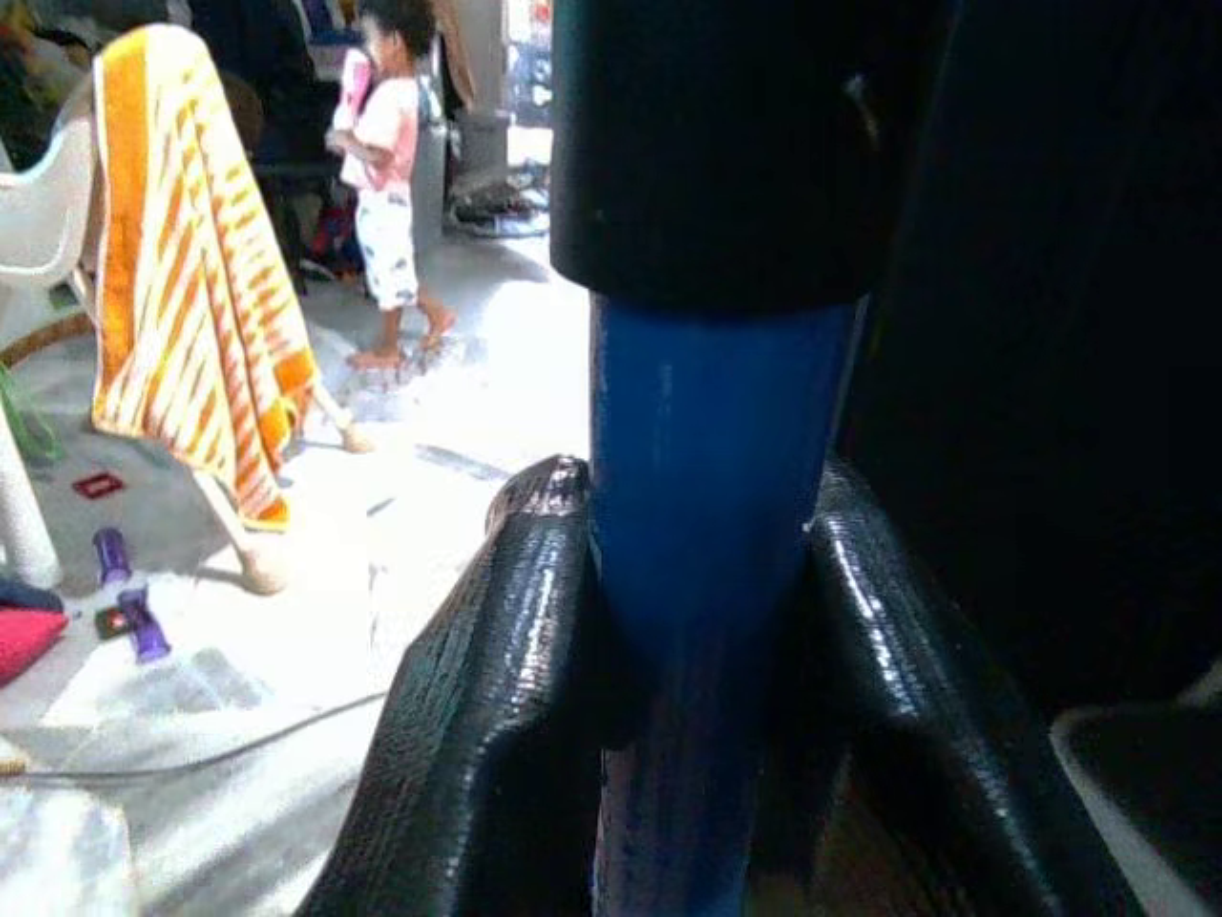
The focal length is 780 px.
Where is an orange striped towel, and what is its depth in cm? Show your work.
Pixel: (182, 323)
Opposite edges: (208, 50), (208, 472)
Span in pixels = 472 - 50 = 422 px
Physical span: about 66.4 cm
Distance = focal length * physical span / span in pixels = 780 * 66.4 / 422 = 122.7 cm
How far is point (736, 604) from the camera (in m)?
0.065
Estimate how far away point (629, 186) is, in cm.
5.5
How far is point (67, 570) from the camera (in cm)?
129.2
